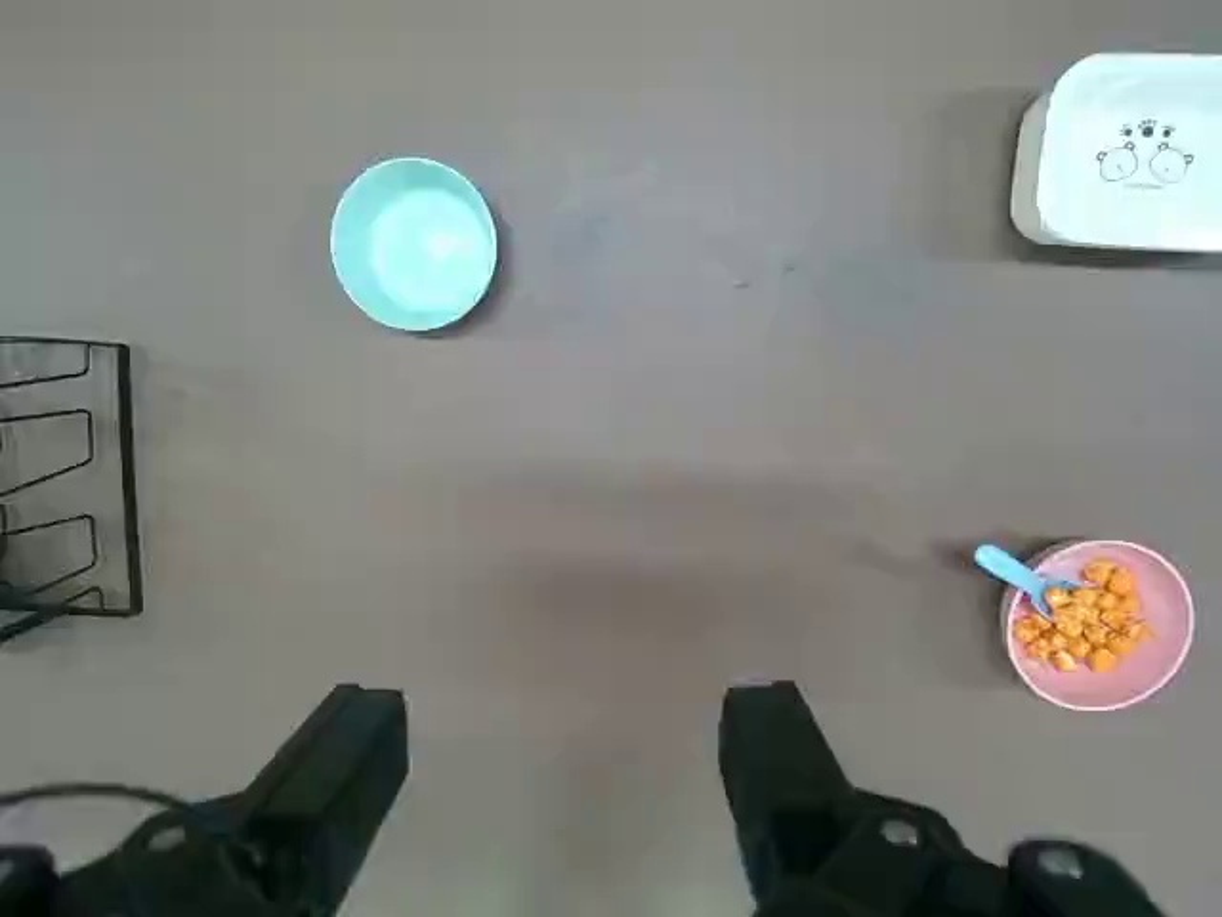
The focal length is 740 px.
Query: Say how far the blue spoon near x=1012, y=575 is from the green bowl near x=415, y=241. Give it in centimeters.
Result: They're about 50.2 centimeters apart.
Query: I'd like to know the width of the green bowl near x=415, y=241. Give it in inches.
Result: Roughly 4.7 inches.
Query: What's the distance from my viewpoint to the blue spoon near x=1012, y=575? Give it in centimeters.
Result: 51.8 centimeters.
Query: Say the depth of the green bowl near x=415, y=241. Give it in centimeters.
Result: Maybe 56.3 centimeters.
